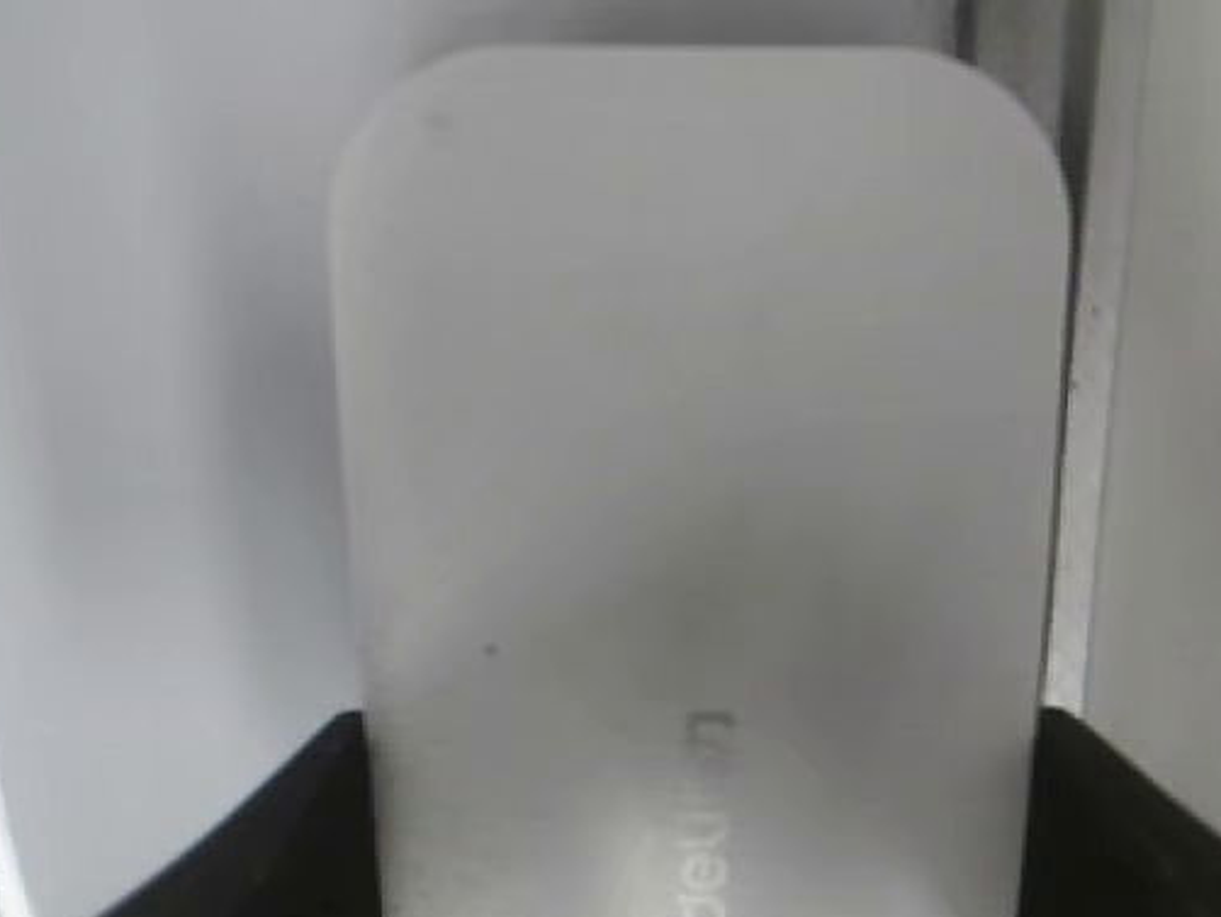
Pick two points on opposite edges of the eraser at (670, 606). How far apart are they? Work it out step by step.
True size ≈ 5.9 cm
Edge pixels: (361, 606), (1042, 606)
Size in the image = 1042 - 361 = 681 px
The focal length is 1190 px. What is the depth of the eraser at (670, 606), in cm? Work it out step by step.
Distance = focal length · true size / size in the image = 1190 · 5.9 / 681 = 10.3 cm
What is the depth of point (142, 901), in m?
0.083
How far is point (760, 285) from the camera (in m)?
0.097
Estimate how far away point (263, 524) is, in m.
0.146
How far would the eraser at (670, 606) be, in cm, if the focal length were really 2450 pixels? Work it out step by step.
Distance = focal length · true size / size in the image = 2450 · 5.9 / 681 = 21.2 cm
